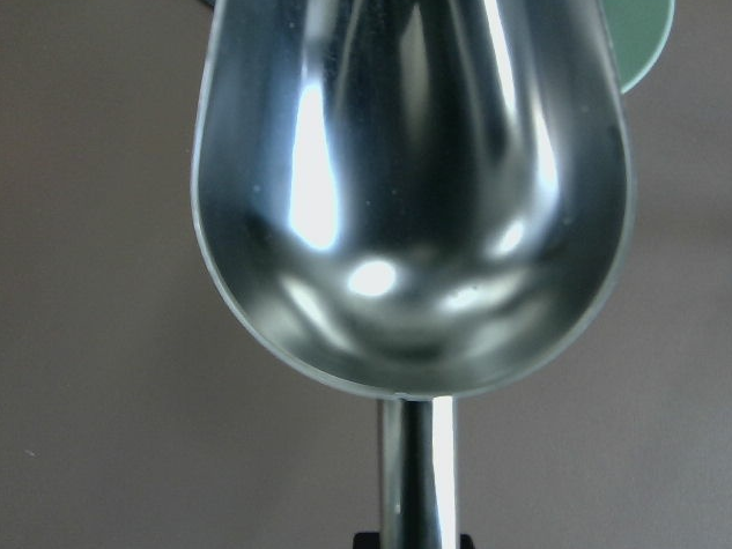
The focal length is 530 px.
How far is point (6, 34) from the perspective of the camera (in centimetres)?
35.1

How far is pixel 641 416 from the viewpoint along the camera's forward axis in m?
0.32

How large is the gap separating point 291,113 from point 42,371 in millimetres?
306

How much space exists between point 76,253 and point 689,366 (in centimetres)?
38.8

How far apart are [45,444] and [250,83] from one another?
1.041ft

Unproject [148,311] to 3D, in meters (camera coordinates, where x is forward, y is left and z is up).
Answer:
(0.338, 0.137, -0.023)

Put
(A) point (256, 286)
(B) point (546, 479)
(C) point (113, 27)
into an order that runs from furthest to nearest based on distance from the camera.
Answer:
1. (C) point (113, 27)
2. (B) point (546, 479)
3. (A) point (256, 286)

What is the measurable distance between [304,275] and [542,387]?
0.25m

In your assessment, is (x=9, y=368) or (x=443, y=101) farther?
(x=9, y=368)

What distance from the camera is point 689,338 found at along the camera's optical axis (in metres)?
0.32

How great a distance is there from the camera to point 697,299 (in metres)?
0.33

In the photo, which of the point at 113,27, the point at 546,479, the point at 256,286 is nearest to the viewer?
the point at 256,286

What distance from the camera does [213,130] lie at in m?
0.12

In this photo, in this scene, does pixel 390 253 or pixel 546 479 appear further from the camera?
pixel 546 479

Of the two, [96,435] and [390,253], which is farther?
[96,435]

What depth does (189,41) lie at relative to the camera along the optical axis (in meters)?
0.35

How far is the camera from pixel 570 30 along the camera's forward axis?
0.13 meters

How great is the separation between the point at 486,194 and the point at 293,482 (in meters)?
0.27

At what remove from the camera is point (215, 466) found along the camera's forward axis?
0.33 metres

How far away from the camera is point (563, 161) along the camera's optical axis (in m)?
0.12

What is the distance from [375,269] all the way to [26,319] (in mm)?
311

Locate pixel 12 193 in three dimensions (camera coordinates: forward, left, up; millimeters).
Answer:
(345, 229, 52)

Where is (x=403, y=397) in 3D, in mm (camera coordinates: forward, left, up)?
(112, -8, -26)
